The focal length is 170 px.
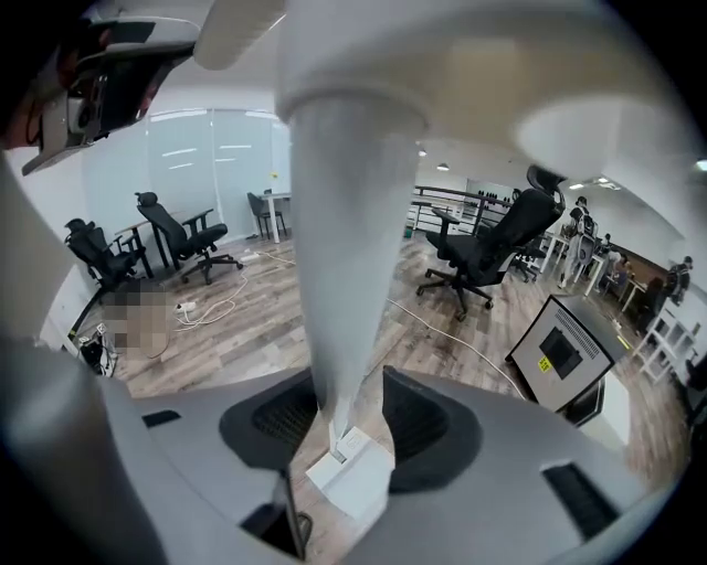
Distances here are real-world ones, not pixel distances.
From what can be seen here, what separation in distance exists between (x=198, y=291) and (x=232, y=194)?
2055 millimetres

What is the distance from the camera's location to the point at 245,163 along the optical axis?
218.9 cm

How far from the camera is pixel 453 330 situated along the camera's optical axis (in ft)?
3.141

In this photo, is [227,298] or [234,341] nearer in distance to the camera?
[234,341]

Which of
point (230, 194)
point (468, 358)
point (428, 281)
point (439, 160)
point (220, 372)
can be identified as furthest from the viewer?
point (439, 160)

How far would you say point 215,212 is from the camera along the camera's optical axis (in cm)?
217.9

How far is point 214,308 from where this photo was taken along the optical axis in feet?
3.305

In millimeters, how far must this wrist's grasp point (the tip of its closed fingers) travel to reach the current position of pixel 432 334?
990

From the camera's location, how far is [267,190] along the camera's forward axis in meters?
2.304

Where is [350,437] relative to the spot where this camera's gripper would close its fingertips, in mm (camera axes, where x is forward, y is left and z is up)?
(372, 0, -491)

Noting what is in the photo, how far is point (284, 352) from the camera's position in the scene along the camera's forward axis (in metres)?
0.776

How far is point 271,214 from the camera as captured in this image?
7.043 feet

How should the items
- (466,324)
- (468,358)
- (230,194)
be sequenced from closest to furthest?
(468,358)
(466,324)
(230,194)

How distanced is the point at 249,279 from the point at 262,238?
1549 mm

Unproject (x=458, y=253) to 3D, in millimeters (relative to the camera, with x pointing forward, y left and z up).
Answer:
(949, -678, 213)

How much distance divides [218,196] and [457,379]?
3.626 meters

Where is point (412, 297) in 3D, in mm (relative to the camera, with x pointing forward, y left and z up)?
(1269, -472, -86)

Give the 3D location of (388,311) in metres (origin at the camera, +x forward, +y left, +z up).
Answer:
(1.110, -0.242, -0.172)

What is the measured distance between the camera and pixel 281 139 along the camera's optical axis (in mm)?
2399

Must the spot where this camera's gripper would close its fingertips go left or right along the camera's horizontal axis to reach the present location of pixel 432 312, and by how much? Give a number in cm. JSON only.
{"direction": "right", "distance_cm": 57.2}

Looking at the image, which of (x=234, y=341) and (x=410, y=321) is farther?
(x=410, y=321)

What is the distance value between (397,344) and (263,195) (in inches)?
100.70

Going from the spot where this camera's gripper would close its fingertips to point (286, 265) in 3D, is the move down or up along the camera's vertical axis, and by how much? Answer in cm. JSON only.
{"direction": "up", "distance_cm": 27.9}

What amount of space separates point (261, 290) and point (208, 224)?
2.168 metres

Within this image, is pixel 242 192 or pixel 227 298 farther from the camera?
pixel 242 192

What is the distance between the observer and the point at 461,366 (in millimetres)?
734

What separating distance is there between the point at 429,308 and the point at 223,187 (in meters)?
3.365
